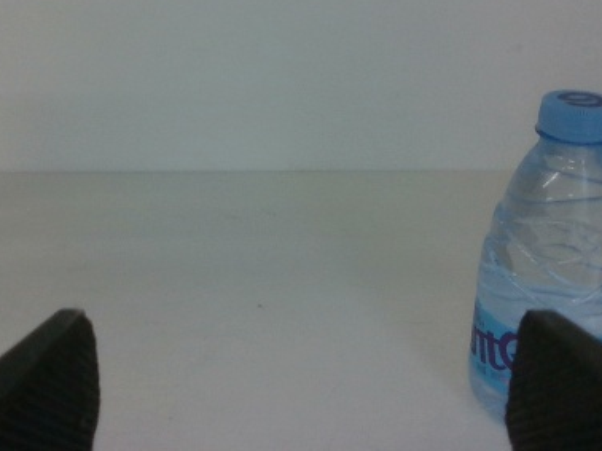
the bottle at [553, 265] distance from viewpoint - 32 centimetres
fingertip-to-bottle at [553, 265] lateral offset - 12 centimetres right
